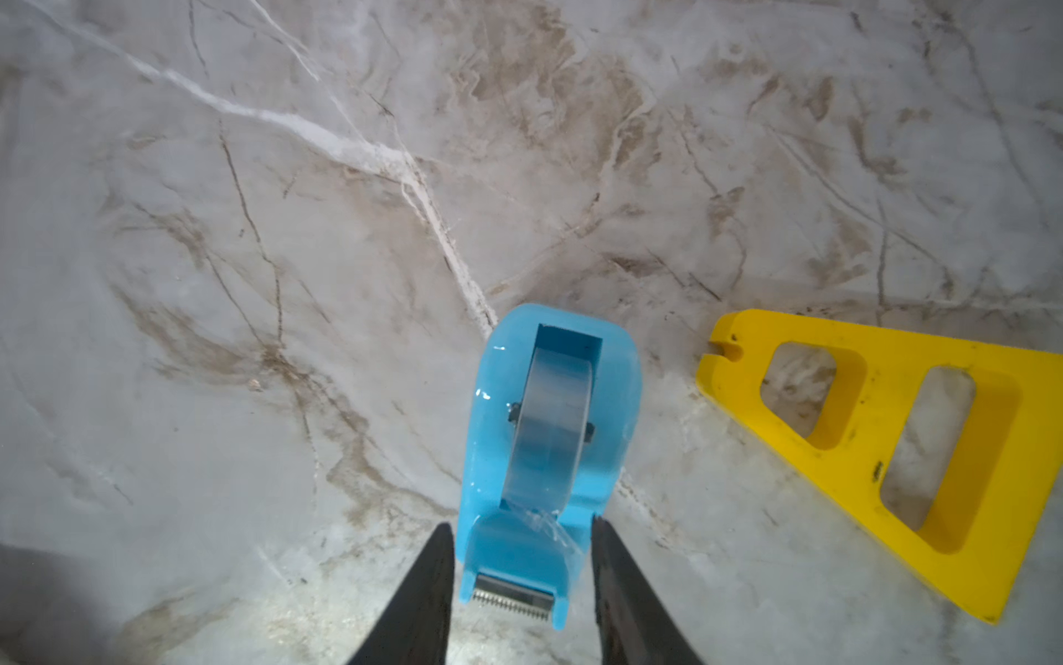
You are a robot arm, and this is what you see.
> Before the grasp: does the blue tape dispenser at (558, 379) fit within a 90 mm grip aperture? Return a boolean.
True
